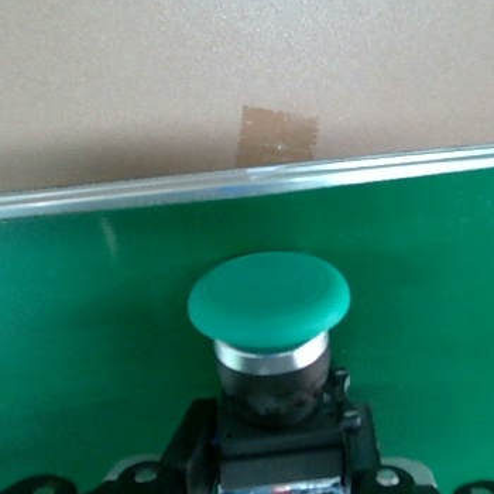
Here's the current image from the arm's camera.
<question>Tell me the distance from the camera to the green button at pixel x=270, y=301. Answer in millimetres. Roughly is fine. Tell me briefly.</question>
<answer>132 mm, roughly.</answer>
<question>Would you mind estimating how wide the green button at pixel x=270, y=301 is, in millimetres? Roughly is fine. Tell me briefly.</question>
<answer>It's about 39 mm across.</answer>
